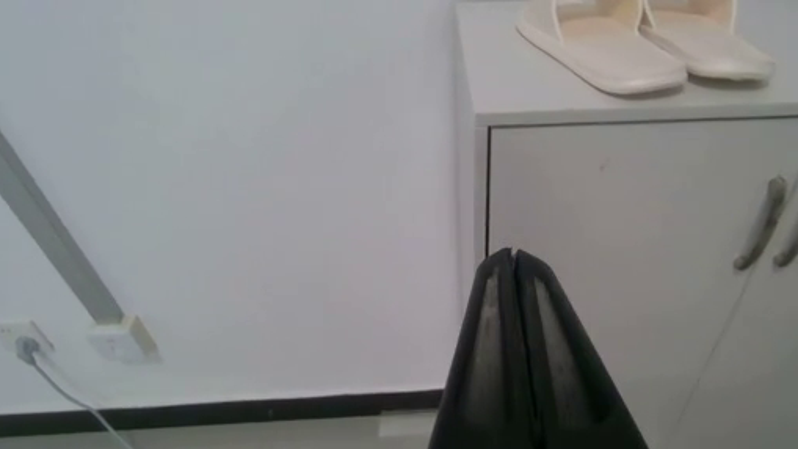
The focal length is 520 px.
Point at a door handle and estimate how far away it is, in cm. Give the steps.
Pixel: (764, 225)
Endpoints: (743, 269), (783, 178)
Span in pixels = √((783 - 743)² + (269 - 178)²) = 99 px
Actual span ≈ 7.9 cm
Distance = focal length · actual span / span in pixels = 520 · 7.9 / 99 = 41.5 cm
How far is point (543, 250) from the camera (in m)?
0.387
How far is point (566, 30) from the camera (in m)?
0.381
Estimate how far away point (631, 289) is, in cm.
42.8
